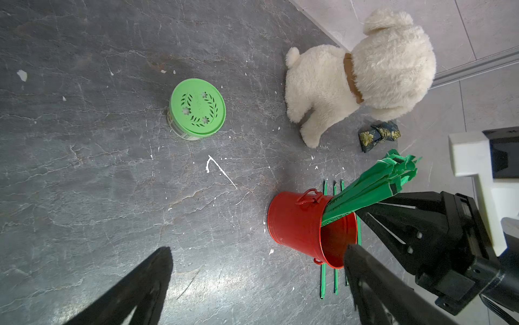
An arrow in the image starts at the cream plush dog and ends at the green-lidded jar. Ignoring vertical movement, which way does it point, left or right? left
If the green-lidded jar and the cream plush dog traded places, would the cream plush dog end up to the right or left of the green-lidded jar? left
